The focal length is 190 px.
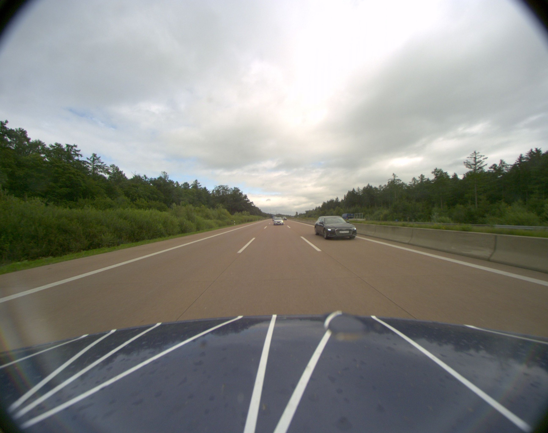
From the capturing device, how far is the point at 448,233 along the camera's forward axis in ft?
24.9

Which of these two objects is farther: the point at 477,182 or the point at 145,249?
the point at 477,182

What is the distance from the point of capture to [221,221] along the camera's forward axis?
47610 millimetres

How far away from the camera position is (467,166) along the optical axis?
7575cm

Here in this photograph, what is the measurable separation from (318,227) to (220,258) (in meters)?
9.75

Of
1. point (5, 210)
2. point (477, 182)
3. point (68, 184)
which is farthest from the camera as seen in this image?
point (477, 182)

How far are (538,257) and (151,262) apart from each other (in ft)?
39.0

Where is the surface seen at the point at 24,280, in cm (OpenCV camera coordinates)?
(-751, 185, 577)

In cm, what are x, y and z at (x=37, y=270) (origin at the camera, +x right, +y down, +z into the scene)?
(-851, 183, 688)

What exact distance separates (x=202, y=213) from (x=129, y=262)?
4630cm

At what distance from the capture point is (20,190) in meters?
49.4

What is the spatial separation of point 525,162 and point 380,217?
2285 inches

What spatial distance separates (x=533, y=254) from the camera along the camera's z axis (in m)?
4.89

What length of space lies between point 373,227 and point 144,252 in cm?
1397

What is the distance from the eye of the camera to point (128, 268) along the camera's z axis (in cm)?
678

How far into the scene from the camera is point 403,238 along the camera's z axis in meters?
9.93

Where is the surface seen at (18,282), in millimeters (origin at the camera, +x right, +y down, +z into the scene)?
(-7498, 1852, 5614)

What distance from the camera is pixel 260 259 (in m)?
7.59

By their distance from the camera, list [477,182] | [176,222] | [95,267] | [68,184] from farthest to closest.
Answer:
[477,182] → [68,184] → [176,222] → [95,267]

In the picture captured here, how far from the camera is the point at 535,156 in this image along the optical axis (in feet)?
241

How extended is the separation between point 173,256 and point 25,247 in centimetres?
764

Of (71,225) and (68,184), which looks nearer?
(71,225)

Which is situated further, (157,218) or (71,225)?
(157,218)
